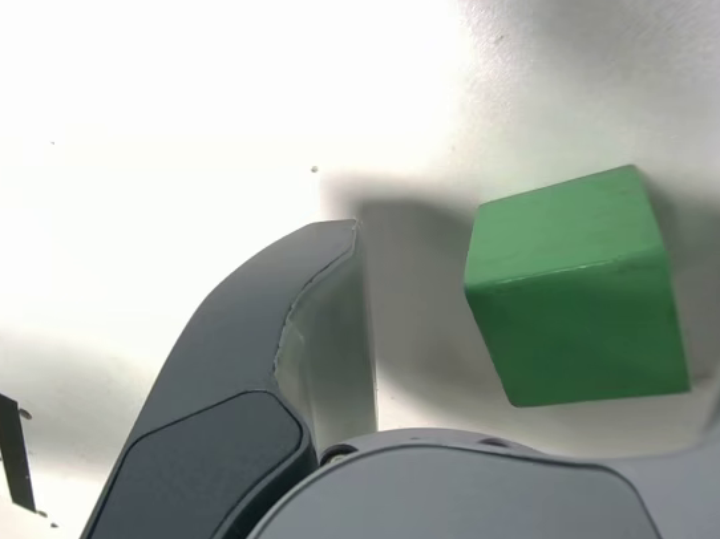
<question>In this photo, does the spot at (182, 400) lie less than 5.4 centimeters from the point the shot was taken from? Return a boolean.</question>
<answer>False</answer>
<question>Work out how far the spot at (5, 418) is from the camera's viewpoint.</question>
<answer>About 30.5 centimeters.</answer>
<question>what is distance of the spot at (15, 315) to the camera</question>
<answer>Looks like 24.0 centimeters.</answer>
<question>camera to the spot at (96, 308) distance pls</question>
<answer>Close to 22.1 centimeters.</answer>
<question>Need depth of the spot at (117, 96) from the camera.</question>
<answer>15.8 centimeters from the camera.</answer>
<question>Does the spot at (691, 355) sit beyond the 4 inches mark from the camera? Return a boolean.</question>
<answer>True</answer>
